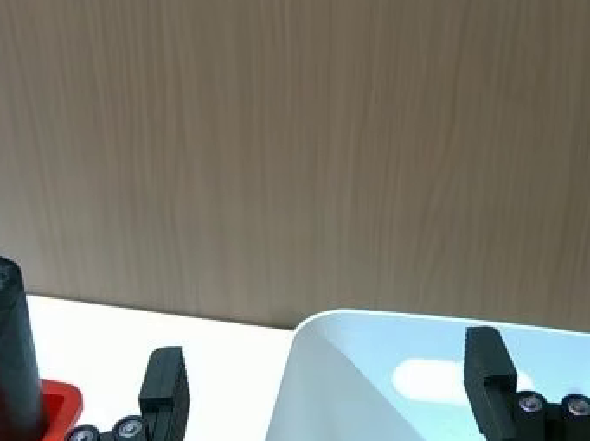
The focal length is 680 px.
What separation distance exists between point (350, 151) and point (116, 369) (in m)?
0.241

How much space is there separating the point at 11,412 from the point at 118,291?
8.93 inches

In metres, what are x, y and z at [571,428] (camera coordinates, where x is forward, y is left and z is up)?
(0.140, -0.056, -0.041)

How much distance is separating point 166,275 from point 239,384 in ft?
0.360

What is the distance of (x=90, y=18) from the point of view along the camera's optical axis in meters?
0.456

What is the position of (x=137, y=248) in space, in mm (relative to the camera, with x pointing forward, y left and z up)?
(552, 125, -21)

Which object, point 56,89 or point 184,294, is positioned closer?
point 56,89

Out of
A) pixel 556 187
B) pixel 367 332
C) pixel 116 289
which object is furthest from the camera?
pixel 116 289

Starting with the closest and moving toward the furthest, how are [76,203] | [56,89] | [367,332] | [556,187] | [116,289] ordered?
[367,332] < [556,187] < [56,89] < [76,203] < [116,289]

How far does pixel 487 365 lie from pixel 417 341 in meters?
0.244

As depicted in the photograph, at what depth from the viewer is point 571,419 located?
0.142m

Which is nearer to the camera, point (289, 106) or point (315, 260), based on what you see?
point (289, 106)

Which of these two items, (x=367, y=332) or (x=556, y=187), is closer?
(x=367, y=332)

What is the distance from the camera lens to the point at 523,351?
0.383 meters

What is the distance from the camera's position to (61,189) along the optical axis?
0.537m

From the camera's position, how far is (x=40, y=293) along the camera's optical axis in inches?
23.62

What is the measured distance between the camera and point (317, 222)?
50.3 centimetres

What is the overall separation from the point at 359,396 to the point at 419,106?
0.606ft

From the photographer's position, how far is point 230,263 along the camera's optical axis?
54.1 cm

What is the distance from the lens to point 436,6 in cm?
40.2

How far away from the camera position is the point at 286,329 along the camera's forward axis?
22.22 inches

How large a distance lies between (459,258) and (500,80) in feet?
0.453

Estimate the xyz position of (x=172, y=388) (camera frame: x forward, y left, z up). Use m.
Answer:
(0.150, 0.026, -0.035)
